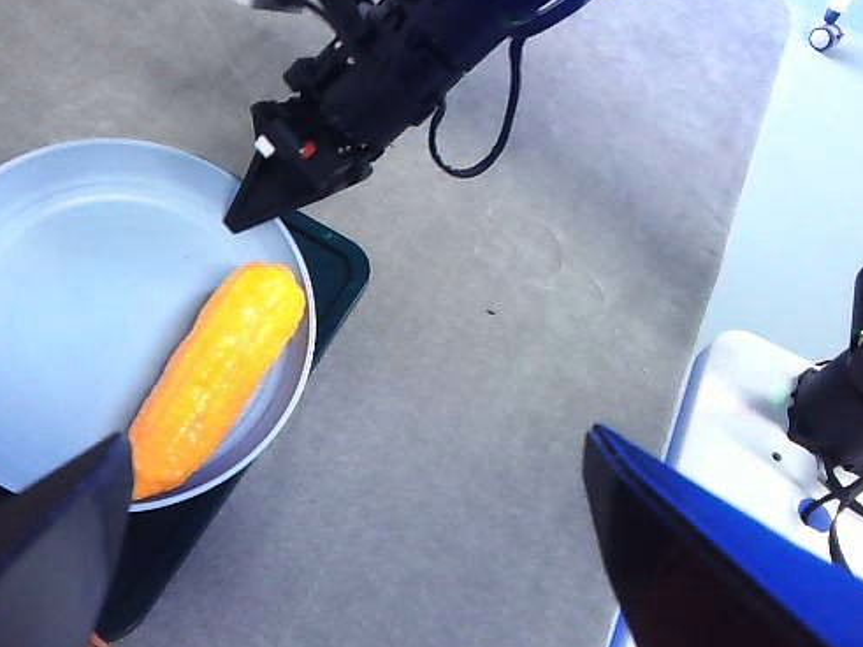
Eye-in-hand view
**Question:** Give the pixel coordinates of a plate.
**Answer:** 51,294

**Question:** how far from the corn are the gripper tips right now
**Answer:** approximately 30.2 centimetres

